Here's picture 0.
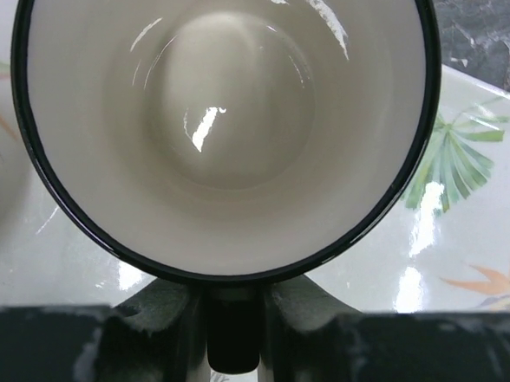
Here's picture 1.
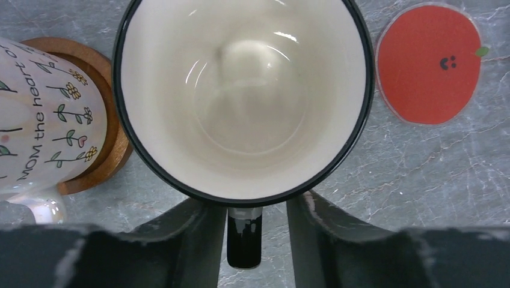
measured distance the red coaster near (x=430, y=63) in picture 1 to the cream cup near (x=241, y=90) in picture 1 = 0.152 m
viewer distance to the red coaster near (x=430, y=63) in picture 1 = 0.189 m
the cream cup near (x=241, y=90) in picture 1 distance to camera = 0.127 m
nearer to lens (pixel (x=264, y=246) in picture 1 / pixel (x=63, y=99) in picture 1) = pixel (x=63, y=99) in picture 1
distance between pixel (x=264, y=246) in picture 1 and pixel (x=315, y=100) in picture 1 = 0.129 m
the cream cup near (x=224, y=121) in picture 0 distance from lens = 0.148 m
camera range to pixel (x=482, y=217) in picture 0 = 0.197 m
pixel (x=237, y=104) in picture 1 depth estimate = 0.128 m
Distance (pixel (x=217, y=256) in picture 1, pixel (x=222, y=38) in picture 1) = 0.098 m
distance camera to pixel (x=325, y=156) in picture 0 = 0.120 m
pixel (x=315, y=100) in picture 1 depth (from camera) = 0.115 m
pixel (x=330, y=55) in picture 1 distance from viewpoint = 0.103 m
